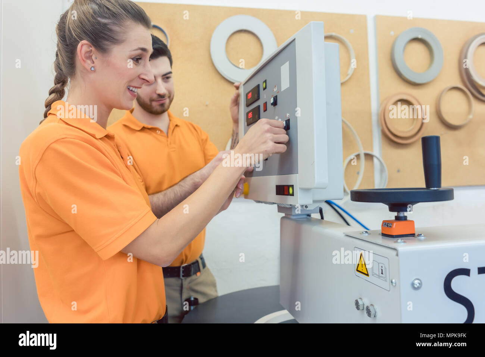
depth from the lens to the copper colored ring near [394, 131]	1.493m
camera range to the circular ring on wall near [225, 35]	1.421m
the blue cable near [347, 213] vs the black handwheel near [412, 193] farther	the blue cable
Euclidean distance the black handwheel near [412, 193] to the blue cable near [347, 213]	0.502m
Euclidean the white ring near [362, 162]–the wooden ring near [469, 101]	0.529m
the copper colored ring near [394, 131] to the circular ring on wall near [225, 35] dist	0.717m
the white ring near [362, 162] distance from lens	1.455m
